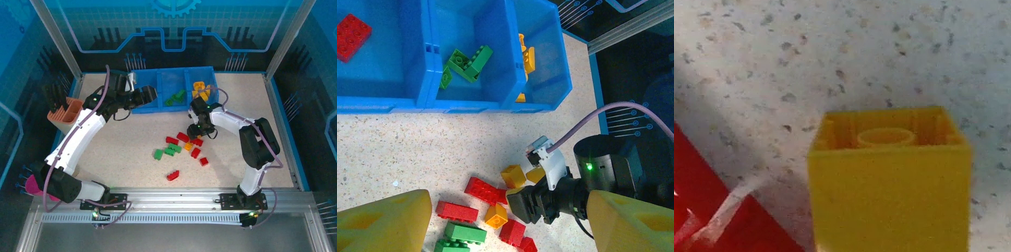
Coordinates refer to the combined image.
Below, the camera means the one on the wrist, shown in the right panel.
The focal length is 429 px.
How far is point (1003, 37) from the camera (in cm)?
10.4
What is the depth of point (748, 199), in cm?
11.8
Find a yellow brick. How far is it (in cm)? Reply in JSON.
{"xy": [890, 212], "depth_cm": 8.8}
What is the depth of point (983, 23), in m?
0.10
